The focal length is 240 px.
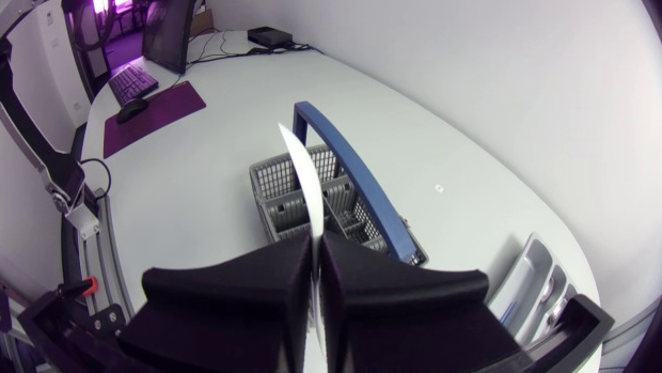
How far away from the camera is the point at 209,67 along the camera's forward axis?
78.8cm

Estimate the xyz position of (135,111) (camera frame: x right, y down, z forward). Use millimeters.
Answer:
(-617, -227, 554)

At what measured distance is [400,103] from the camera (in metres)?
0.699

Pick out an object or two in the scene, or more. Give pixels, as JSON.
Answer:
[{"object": "silver utensil", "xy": [305, 189]}]

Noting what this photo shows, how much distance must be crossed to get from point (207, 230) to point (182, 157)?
0.701ft

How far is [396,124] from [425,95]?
187 millimetres

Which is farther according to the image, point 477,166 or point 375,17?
point 375,17

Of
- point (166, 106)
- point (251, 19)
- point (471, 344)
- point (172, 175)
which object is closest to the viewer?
point (471, 344)

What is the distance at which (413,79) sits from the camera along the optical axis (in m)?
0.691

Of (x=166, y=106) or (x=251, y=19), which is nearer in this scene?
(x=166, y=106)

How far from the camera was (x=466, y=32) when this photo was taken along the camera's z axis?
1.563 ft

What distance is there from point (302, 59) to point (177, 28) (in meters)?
0.531

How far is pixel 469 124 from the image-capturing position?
24.54 inches

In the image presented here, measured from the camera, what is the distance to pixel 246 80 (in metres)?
0.718

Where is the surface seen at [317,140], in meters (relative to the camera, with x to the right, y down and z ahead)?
(-0.030, -0.105, 0.548)

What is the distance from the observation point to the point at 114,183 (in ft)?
1.322

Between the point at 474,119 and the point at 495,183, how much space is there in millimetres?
205

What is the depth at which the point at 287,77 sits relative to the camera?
2.446ft
